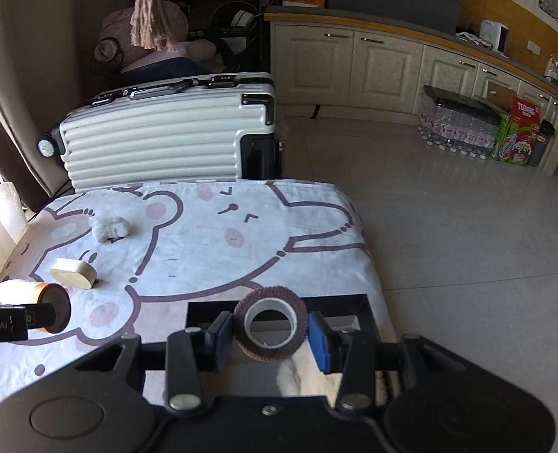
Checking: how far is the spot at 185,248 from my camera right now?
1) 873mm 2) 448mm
2
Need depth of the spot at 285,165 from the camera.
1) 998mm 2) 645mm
1
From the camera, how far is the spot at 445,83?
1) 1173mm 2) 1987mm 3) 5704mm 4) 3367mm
1
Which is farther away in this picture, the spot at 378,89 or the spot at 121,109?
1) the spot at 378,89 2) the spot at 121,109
1
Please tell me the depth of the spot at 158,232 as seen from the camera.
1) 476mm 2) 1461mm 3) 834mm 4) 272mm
1
